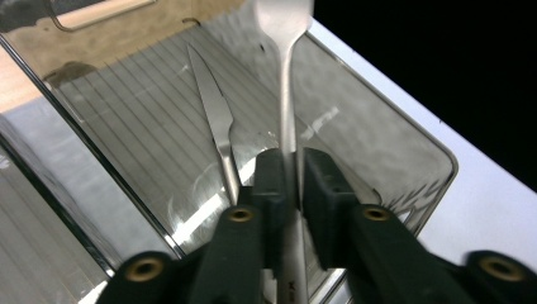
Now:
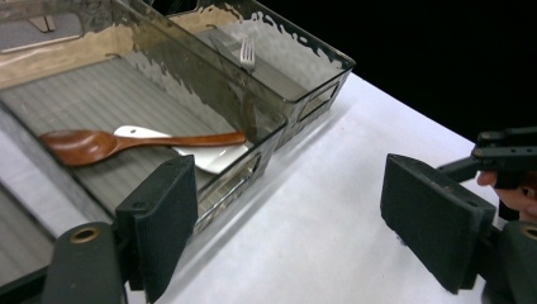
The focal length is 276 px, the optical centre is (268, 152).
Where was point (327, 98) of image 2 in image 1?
hidden
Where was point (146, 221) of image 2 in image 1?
on the gripper
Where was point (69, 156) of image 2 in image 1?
out of view
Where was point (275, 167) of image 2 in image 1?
out of view
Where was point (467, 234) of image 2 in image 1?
on the gripper
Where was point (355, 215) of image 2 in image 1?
out of view
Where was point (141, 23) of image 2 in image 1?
out of view
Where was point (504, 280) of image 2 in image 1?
on the gripper
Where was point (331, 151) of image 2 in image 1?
out of view
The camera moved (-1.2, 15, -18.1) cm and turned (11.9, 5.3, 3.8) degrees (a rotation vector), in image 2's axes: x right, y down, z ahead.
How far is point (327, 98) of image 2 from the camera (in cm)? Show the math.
In image 1: hidden, so can't triangulate
Depth by eye: about 36.5 cm
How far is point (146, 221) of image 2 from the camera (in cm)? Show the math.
In image 1: it moves with the camera, so can't triangulate
Depth by eye: about 6.5 cm
